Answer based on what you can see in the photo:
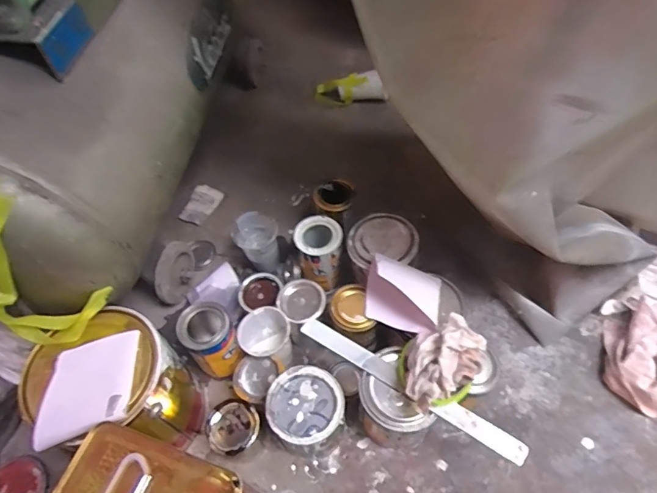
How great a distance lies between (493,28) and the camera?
0.409 m

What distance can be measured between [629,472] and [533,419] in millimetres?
134

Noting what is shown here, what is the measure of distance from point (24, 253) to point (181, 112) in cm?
27.9

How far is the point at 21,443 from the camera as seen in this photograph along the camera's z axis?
28.86 inches

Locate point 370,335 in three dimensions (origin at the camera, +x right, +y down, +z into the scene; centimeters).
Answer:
(6.5, 13.6, 70.3)

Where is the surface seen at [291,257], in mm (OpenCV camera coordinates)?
(-68, 21, 839)

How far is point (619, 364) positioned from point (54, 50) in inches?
34.15

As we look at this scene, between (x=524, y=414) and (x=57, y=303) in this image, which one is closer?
(x=57, y=303)

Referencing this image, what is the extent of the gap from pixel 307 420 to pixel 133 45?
0.557 metres

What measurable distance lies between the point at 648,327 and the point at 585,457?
0.236 meters

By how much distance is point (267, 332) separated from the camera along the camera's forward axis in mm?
741

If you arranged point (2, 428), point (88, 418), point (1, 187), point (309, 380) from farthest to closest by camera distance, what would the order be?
point (2, 428) > point (309, 380) > point (88, 418) > point (1, 187)

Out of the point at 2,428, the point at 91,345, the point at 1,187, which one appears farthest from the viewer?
the point at 2,428

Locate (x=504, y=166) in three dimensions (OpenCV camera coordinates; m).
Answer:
(0.167, -0.076, 0.435)

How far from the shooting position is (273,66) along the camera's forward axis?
1145 mm

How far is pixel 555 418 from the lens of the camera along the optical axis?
694mm

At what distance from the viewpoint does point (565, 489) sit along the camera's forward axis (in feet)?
2.101

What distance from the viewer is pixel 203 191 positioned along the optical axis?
98.9cm

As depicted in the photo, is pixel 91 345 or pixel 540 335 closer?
pixel 91 345

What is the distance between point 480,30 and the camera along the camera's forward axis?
416 millimetres

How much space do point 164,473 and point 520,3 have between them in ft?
1.772

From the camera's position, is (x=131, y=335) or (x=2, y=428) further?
(x=2, y=428)

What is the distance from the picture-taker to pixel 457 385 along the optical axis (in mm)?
546
